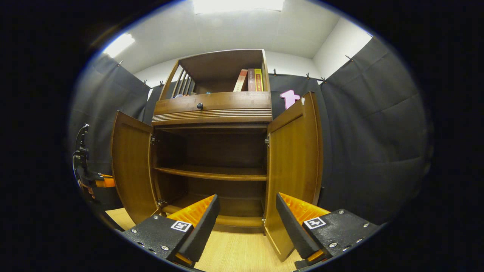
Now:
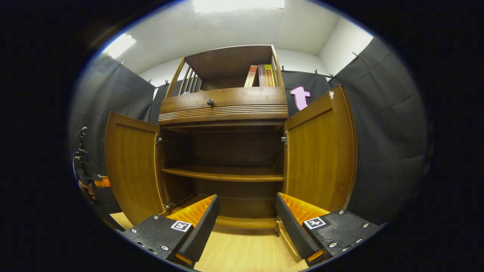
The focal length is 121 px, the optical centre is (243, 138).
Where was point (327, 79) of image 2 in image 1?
[319, 82]
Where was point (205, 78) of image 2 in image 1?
[199, 80]
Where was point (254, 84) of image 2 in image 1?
[243, 88]
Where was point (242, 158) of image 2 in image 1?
[231, 159]
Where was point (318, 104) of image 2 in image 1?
[293, 109]
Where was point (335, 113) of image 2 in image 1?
[305, 119]
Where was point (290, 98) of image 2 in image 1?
[279, 102]
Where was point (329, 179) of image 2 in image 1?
[300, 178]
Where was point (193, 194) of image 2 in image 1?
[185, 192]
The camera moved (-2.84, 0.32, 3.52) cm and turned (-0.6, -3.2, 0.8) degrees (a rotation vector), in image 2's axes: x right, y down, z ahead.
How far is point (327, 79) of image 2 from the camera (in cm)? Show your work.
In image 1: (319, 82)
Lens distortion: too large to triangulate
Depth ≈ 95.8 cm
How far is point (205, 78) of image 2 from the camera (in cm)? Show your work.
In image 1: (199, 80)
Lens distortion: too large to triangulate
Depth ≈ 90.7 cm
